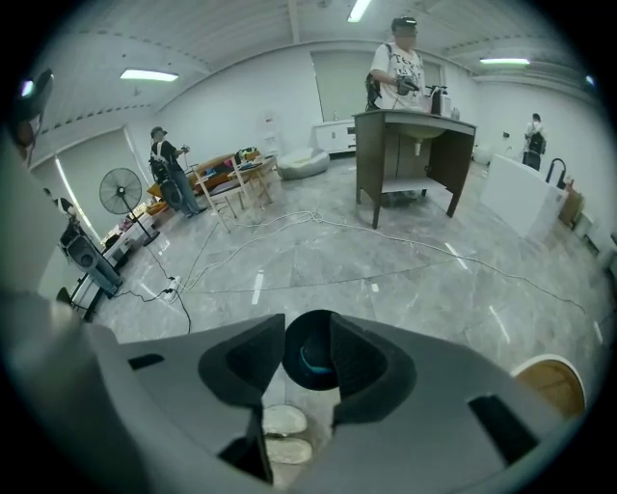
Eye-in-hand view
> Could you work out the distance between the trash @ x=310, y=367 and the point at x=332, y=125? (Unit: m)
3.44 m
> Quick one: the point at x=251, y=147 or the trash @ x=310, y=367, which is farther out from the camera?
the point at x=251, y=147
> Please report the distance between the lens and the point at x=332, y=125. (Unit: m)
2.38 m
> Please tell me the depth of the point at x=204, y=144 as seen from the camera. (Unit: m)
2.63 m
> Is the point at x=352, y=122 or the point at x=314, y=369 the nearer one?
the point at x=314, y=369
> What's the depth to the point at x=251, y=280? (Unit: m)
0.85 m
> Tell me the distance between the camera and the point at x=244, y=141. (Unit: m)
2.72 m
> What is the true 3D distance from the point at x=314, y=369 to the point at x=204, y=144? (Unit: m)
4.37 m
